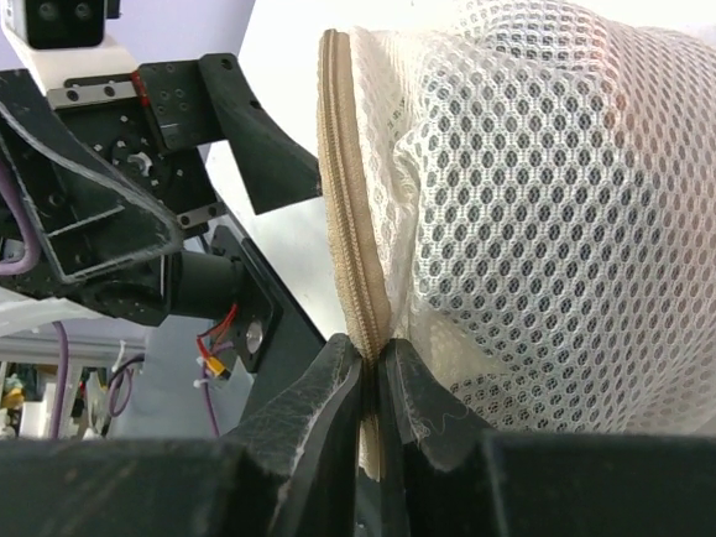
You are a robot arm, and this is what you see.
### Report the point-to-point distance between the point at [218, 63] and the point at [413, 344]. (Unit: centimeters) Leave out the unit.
25.6

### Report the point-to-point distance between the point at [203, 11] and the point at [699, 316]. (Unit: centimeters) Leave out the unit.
69.3

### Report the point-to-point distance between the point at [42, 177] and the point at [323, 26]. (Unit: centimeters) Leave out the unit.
31.4

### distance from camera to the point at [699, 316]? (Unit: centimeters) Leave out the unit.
13.6

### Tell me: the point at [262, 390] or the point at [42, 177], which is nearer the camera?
point at [42, 177]

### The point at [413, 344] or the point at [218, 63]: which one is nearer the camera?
point at [413, 344]

